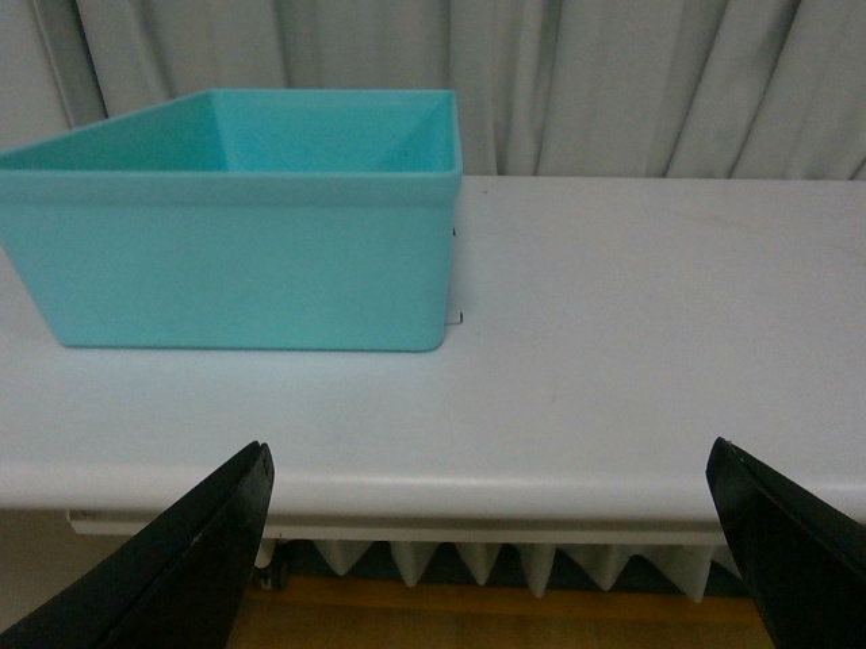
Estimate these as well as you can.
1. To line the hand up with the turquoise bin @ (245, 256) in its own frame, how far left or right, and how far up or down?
left 11 cm / down 4 cm
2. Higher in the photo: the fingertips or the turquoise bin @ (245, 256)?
the turquoise bin @ (245, 256)
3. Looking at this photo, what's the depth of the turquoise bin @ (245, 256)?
29 cm
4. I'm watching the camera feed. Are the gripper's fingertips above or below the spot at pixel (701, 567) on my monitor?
above
